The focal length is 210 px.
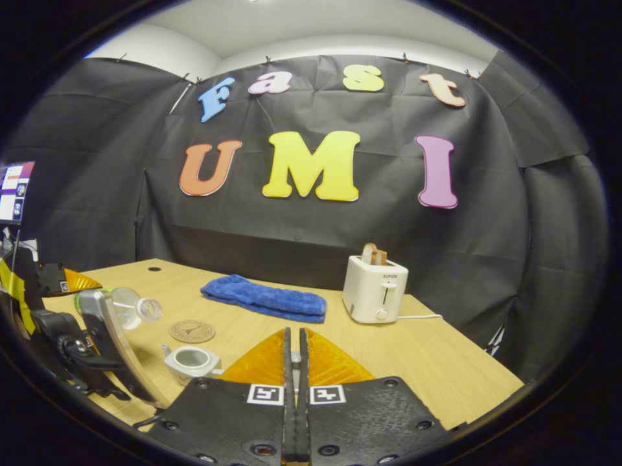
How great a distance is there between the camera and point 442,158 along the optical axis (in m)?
0.573

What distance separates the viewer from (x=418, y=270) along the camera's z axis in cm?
63.8

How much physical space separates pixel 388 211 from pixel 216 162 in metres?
0.758

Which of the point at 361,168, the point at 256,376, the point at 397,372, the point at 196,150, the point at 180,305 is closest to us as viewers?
the point at 256,376

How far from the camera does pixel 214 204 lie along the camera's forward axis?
0.792m

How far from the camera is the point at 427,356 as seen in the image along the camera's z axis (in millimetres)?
288

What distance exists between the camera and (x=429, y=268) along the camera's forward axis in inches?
24.47

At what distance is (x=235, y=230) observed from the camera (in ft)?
2.513

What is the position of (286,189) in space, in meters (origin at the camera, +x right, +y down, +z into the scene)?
(-0.090, -0.183, 0.741)

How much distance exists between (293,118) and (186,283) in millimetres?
849

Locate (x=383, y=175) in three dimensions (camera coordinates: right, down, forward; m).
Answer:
(0.251, -0.224, 0.658)

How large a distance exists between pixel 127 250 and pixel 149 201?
0.334 metres

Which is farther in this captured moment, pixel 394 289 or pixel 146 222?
pixel 146 222

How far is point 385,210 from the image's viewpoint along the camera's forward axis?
653mm

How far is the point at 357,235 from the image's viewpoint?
0.676 m

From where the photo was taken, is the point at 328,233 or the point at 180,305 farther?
the point at 328,233

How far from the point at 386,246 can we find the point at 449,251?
0.236m

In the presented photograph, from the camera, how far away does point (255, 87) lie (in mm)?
817

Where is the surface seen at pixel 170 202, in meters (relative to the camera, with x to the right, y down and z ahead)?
(-0.685, -0.177, 0.830)

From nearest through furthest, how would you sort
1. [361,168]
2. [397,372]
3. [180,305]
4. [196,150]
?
[397,372], [180,305], [361,168], [196,150]

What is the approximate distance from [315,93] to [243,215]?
0.713m

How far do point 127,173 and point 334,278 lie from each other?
3.943ft
